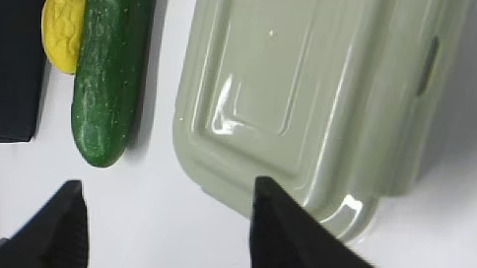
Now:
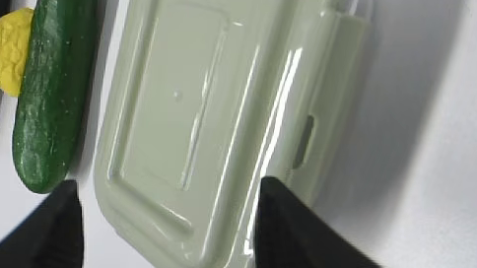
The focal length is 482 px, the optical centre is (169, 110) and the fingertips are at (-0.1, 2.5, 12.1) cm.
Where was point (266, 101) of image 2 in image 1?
[384, 26]
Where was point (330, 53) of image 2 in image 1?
out of view
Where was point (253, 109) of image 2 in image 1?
[369, 38]
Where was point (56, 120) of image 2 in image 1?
[116, 90]
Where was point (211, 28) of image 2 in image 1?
out of view
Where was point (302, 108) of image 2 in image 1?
[426, 29]
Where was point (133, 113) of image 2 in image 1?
[219, 63]
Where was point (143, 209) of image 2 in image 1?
[236, 160]
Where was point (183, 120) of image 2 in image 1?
[282, 60]
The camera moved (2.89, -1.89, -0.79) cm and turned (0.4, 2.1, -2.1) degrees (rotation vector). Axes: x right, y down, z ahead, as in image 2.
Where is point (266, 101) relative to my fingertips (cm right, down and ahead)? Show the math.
Match in image 1: (384, 26)
Lens distortion: small
With the camera's turn undone = (384, 26) rotated by (-0.4, -2.1, 2.1) degrees = (366, 38)
Parallax in x = 366 - 266 = 100 px
Pixels from centre = 366 - 169 = 197 px
Depth = (focal length * move right - pixels from centre * move ahead) / parallax = (482 * 2.89 - 197 * (-0.79)) / 100 = (1392.98 - (-155.63)) / 100 = 1548.61 / 100 = 15.5 cm
Right of the camera = (x - centre x) * depth / focal length = (266 - 169) * 15.5 / 482 = 3.1 cm
Down from the camera = (y - centre y) * depth / focal length = (101 - 110) * 15.5 / 482 = -0.3 cm
Offset = (right, down, depth) - fingertips = (3.1, -0.3, 15.5) - (-0.1, 2.5, 12.1) = (3.2, -2.8, 3.4) cm
Between the fingers? no
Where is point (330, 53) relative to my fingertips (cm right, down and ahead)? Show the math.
Match in image 1: out of view, so can't triangulate
Depth ~ 15.0 cm
Right of the camera = (x - centre x) * depth / focal length = (330 - 169) * 15.0 / 482 = 5.0 cm
Down from the camera = (y - centre y) * depth / focal length = (53 - 110) * 15.0 / 482 = -1.8 cm
Offset = (right, down, depth) - fingertips = (5.0, -1.8, 15.0) - (-0.1, 2.5, 12.1) = (5.1, -4.3, 2.9) cm
Between the fingers? no
